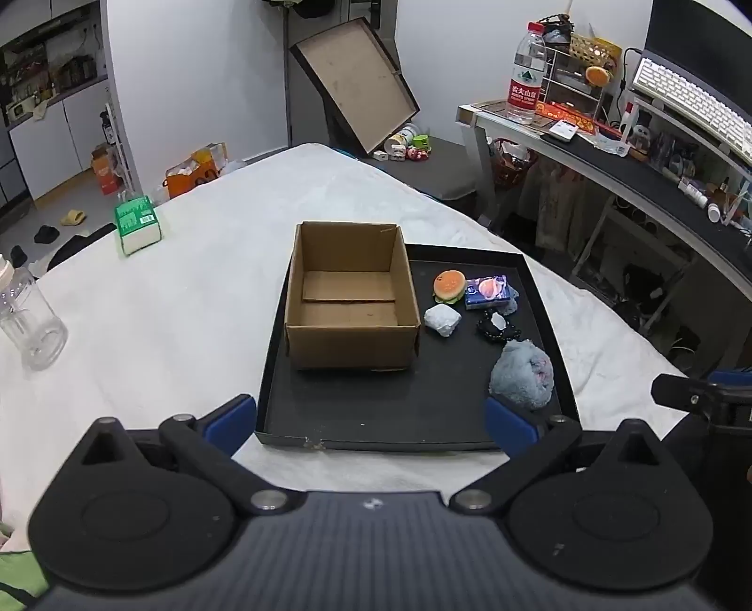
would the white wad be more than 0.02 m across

Yep.

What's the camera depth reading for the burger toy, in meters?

The burger toy is at a depth of 0.519 m.

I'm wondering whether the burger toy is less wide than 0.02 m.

Nope.

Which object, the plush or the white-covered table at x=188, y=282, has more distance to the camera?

Between the white-covered table and the plush, the one that lies farther from the camera is the white-covered table.

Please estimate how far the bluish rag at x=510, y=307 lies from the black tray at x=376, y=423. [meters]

The black tray lies at a distance from the bluish rag of about 0.286 m.

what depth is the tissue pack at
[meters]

Along the camera's viewing axis, the tissue pack is 0.515 m out.

